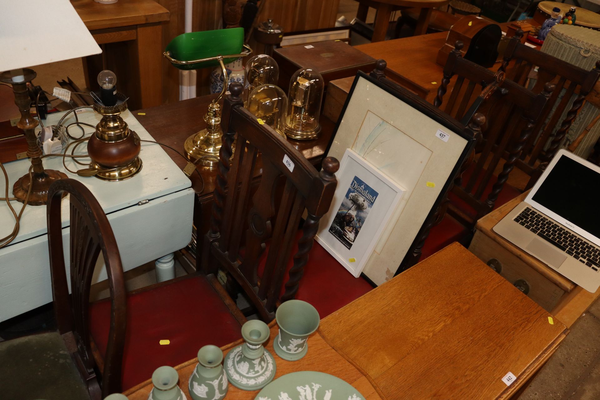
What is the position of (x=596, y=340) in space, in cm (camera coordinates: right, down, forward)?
(139, 66, 218)

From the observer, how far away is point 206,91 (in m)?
3.04

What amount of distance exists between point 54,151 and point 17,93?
41 cm

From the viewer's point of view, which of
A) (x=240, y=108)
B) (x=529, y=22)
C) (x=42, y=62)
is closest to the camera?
(x=42, y=62)

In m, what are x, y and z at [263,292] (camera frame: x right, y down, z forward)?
(-0.10, 0.25, 1.29)

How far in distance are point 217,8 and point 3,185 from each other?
185cm

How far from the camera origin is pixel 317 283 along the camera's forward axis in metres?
1.48

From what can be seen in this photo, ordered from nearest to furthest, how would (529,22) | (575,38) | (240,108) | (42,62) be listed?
(42,62) < (240,108) < (575,38) < (529,22)

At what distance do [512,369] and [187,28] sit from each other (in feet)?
7.70

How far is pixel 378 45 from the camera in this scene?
8.48 ft

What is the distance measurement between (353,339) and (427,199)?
0.47 metres

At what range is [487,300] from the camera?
1.25 metres

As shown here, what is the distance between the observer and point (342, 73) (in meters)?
2.09

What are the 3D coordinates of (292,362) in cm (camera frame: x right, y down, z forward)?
(-2, 35, 101)

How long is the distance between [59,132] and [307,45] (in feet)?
4.15

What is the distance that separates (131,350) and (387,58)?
188 cm

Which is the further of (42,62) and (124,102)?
(124,102)

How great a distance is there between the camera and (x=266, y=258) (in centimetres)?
154

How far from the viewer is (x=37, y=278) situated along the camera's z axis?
128 centimetres

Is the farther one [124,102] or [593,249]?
[593,249]

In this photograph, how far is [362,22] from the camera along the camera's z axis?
4613 millimetres

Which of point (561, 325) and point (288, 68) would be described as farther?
point (288, 68)

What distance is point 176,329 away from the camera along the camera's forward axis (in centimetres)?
129
